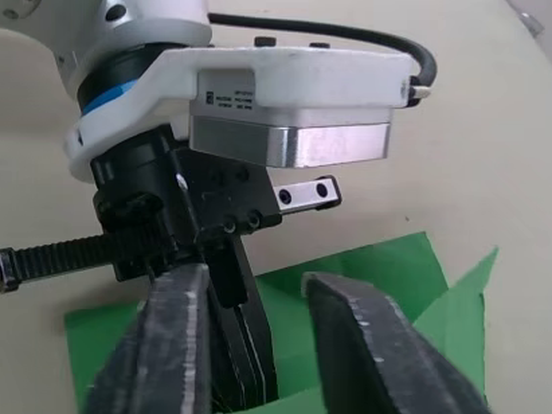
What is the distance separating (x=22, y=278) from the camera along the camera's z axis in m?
0.146

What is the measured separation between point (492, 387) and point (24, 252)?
0.707ft

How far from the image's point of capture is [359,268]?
25.8 centimetres

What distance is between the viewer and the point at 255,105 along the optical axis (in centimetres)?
12.3

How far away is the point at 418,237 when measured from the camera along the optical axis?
0.919 ft

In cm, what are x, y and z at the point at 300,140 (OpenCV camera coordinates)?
(0.5, -1.5, 12.2)

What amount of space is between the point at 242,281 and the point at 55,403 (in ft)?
0.304

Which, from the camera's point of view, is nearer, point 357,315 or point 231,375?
point 357,315

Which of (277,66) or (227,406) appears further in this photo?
(227,406)

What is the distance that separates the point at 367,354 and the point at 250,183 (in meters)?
0.105

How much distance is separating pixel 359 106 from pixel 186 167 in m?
0.057

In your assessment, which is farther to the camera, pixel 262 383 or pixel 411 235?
pixel 411 235

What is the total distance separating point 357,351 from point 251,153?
6.6 centimetres

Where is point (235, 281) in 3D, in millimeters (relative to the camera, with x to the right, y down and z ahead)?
(-13, 24, 170)

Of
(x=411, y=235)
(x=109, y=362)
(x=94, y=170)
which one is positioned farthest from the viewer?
(x=411, y=235)

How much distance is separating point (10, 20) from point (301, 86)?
0.120 metres

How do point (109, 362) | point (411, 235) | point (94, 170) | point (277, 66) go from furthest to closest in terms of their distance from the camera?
point (411, 235)
point (94, 170)
point (277, 66)
point (109, 362)

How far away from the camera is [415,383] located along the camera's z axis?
0.066 m

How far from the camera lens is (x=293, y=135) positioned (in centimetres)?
12.1

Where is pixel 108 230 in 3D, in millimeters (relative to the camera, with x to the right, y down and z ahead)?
(-55, 8, 169)

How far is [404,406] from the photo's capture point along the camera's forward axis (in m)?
0.063

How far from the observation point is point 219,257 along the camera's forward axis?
0.167m

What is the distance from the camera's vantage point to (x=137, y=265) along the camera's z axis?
171 mm
